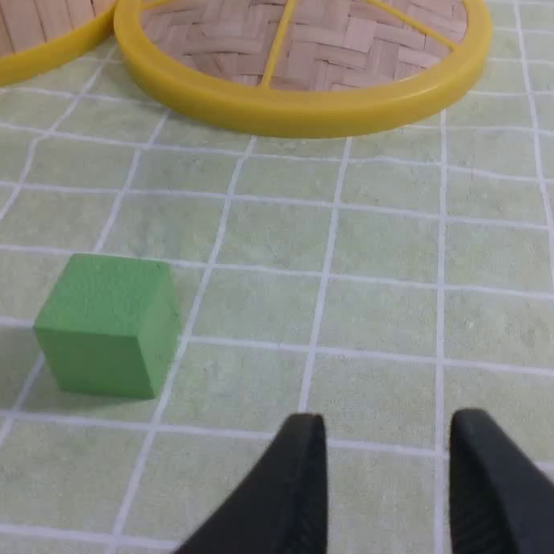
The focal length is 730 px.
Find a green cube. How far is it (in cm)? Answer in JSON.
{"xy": [108, 323], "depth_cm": 23.2}
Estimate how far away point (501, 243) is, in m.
0.318
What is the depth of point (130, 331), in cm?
23.0
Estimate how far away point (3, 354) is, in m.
0.265
